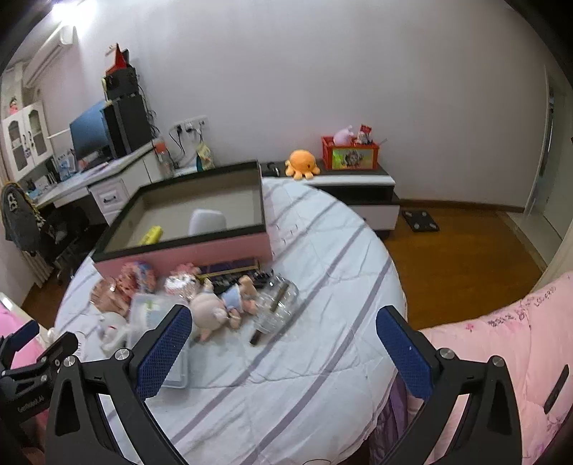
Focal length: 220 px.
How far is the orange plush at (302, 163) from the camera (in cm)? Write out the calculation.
Actual span ≈ 16.7 cm
Endpoints: (286, 165), (316, 163)
Apparent span = √((316 - 286)² + (165 - 163)²) = 30 px
Distance = focal length × actual span / apparent span = 220 × 16.7 / 30 = 122.5 cm
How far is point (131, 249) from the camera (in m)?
0.243
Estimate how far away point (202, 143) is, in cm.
127.0
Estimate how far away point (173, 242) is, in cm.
24.6
